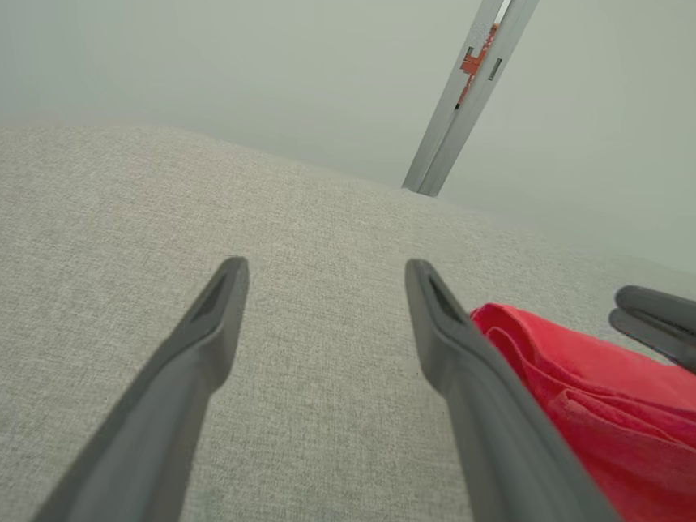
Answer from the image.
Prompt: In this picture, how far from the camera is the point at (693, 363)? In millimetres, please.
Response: 144 millimetres

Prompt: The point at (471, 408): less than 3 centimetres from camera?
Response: no

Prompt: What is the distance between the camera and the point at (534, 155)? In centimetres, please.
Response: 73.6 centimetres

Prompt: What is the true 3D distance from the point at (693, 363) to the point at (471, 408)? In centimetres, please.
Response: 12.2 centimetres

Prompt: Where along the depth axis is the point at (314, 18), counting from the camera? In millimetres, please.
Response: 596 millimetres

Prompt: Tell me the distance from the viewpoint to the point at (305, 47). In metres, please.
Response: 0.621 metres

